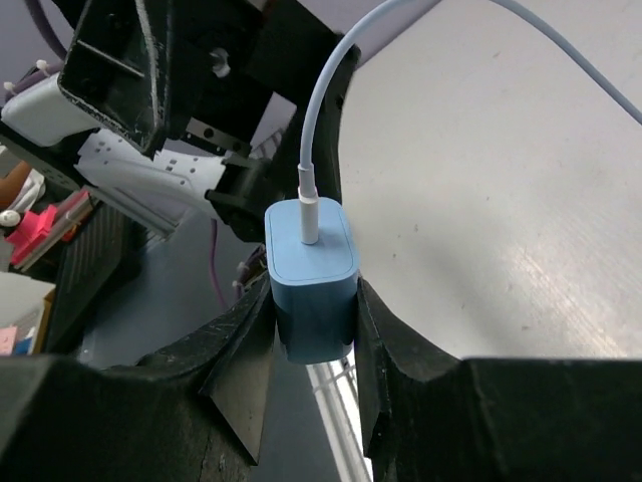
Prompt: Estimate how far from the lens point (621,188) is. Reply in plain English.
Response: 35.6cm, roughly.

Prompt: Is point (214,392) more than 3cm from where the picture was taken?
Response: Yep.

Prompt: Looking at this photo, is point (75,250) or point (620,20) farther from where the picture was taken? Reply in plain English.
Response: point (75,250)

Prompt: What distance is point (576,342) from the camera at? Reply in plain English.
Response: Roughly 31.3cm from the viewpoint.

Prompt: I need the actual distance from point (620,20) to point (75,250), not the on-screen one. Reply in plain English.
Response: ~114.7cm

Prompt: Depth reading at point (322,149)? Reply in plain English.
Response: Its depth is about 21.4cm.

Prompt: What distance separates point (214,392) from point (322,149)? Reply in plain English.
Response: I get 16.3cm.

